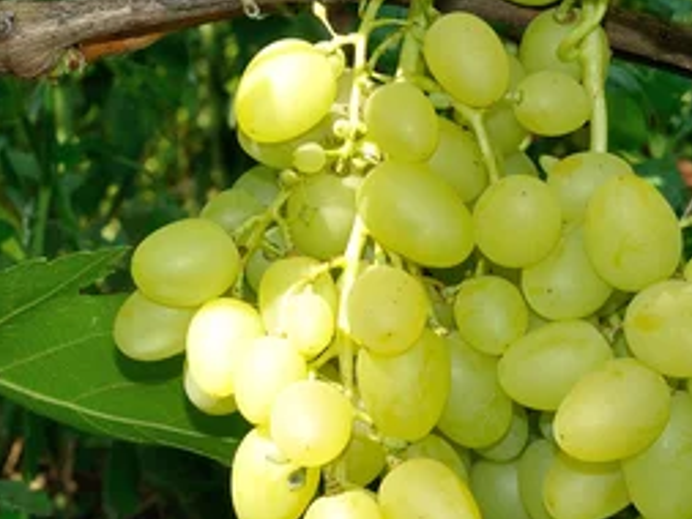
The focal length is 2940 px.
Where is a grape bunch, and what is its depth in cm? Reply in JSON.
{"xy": [485, 427], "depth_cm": 67.8}
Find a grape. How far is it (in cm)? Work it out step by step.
Position in the image: (417, 214)
Edges: (365, 181), (482, 247)
Span in the image = sqrt((482 - 365)^2 + (247 - 181)^2) = 134 px
Real span: about 3.0 cm
Distance = focal length * real span / span in the image = 2940 * 3.0 / 134 = 65.8 cm
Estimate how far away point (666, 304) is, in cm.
65.2
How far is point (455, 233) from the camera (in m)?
0.659
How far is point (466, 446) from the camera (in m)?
0.688
